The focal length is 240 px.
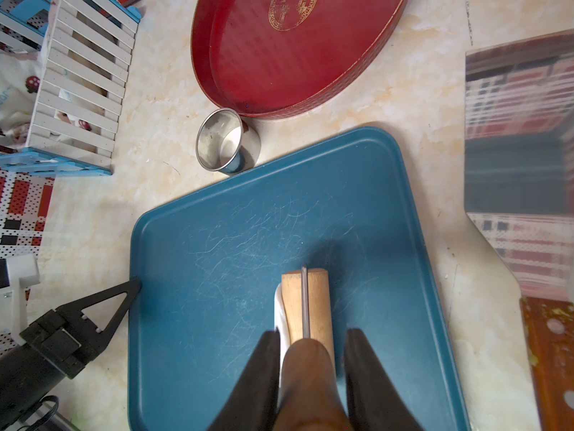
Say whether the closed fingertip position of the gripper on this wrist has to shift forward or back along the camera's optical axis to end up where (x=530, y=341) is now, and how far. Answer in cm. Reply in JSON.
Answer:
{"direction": "forward", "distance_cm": 2.3}

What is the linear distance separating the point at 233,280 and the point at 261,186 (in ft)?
0.35

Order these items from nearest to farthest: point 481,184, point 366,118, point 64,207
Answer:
point 481,184
point 366,118
point 64,207

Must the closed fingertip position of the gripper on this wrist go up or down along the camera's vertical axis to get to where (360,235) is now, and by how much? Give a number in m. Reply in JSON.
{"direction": "up", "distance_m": 0.032}

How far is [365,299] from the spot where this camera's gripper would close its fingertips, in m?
0.13

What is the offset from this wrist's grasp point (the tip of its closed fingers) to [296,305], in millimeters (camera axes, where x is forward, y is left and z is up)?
(92, 2, -15)

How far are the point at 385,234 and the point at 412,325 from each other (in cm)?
7.2

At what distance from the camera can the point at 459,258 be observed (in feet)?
0.60

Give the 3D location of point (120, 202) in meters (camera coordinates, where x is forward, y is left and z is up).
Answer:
(0.434, 0.277, 0.020)

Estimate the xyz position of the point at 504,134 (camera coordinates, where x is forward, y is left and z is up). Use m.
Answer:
(0.177, -0.177, 0.061)

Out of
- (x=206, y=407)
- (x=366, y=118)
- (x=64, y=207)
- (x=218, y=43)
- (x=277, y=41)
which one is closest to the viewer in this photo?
(x=366, y=118)

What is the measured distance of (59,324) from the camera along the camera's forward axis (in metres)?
0.29

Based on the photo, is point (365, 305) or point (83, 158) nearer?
point (365, 305)

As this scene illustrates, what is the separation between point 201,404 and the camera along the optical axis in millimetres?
285

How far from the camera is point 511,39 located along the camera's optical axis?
0.600 feet

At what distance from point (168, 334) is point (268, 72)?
0.34 metres

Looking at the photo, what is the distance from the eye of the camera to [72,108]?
420mm

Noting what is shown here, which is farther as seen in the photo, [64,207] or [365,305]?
[64,207]

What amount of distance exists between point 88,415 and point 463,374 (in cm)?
50.4

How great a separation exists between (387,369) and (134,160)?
1.516 ft

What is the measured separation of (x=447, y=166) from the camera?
7.69 inches

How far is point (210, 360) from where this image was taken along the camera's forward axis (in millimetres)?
287

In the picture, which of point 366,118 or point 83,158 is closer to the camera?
point 366,118

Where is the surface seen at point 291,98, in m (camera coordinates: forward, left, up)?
(0.283, -0.007, 0.128)

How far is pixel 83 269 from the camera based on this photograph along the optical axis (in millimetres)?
459

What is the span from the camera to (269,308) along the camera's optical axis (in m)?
0.26

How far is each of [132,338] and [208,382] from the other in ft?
0.47
